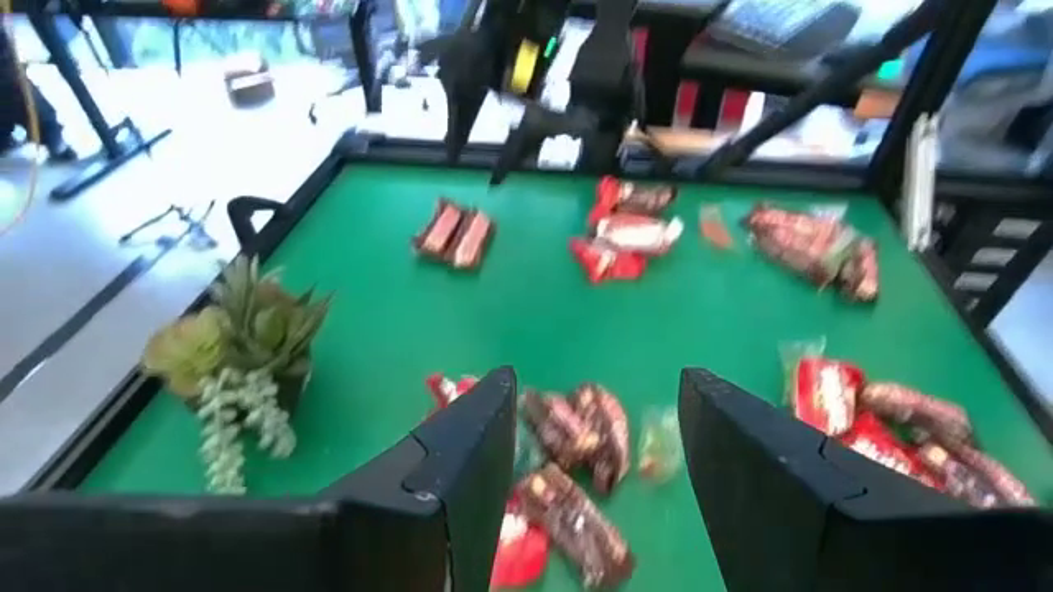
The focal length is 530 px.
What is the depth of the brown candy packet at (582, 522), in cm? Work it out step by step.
True size ≈ 3.4 cm
Endpoints: (556, 544), (598, 509)
Apparent size = √((598 − 556)² + (544 − 509)²) = 55 px
Depth = focal length × true size ÷ apparent size = 530 × 3.4 ÷ 55 = 32.8 cm
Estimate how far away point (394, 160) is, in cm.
74.6
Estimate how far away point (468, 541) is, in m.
0.069
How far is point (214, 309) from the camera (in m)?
0.393
